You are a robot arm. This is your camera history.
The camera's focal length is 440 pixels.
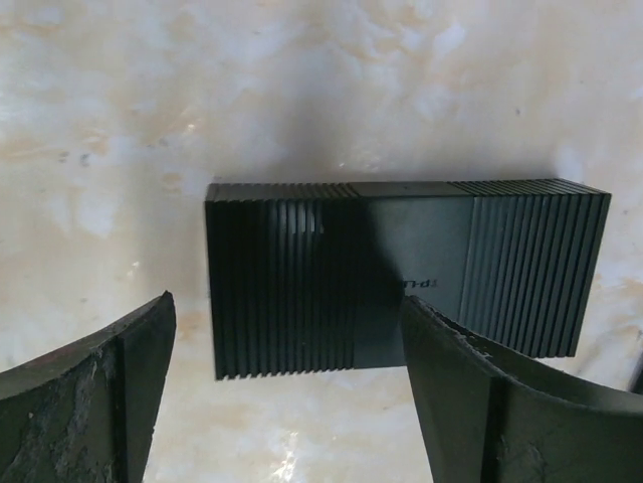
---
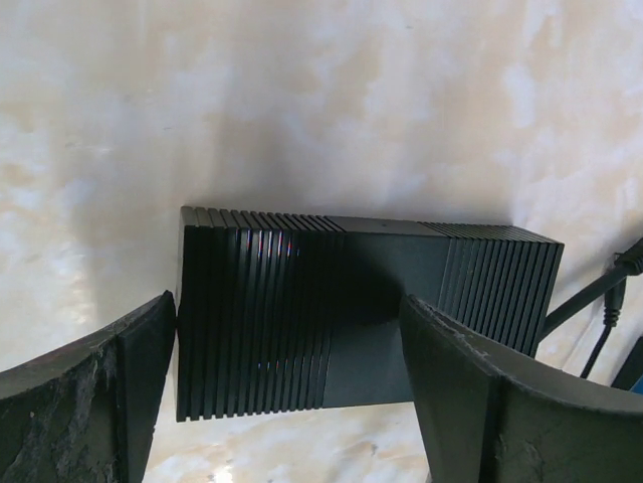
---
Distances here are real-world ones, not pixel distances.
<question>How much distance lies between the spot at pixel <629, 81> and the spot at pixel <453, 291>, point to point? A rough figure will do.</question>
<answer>about 0.13m</answer>
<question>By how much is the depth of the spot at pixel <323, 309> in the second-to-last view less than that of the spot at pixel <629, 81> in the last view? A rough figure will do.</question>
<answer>0.04m</answer>
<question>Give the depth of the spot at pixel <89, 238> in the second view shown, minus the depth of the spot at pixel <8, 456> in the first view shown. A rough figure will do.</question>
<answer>0.08m</answer>
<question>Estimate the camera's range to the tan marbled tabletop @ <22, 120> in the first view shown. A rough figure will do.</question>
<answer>about 0.14m</answer>
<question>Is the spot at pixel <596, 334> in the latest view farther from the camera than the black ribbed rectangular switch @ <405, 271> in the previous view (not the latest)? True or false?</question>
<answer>true</answer>
